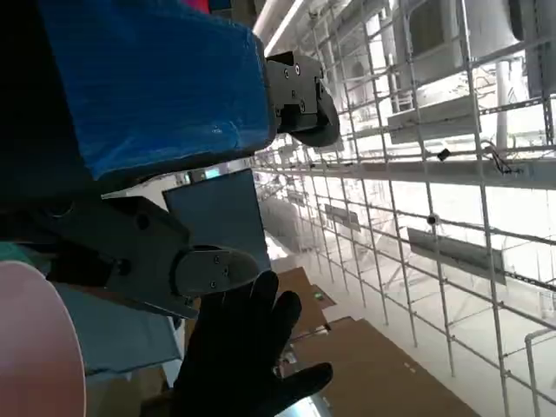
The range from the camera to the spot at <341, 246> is 490.9 cm.
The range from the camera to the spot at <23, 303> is 28.7 cm.
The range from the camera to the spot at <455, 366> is 298.3 cm.
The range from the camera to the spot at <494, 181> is 230.3 cm.
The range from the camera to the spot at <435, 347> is 322.1 cm.
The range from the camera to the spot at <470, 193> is 272.3 cm.
